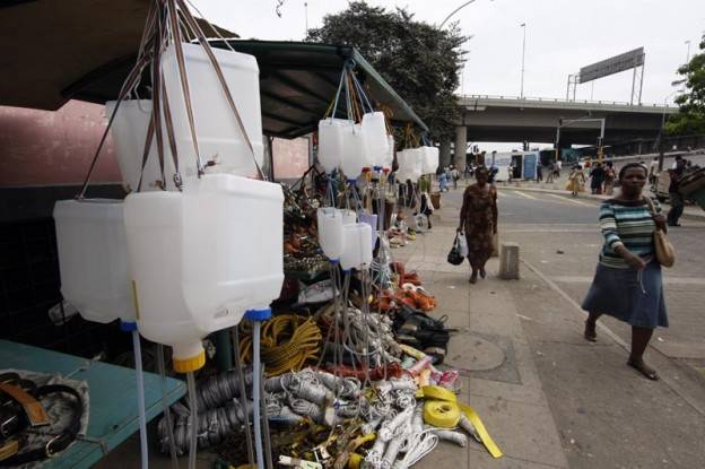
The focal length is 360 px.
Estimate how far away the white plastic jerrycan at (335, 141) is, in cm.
216.4
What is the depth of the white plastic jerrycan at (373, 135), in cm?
233.8
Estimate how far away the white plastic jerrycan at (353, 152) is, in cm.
217.6
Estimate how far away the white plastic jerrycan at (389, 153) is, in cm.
321.1
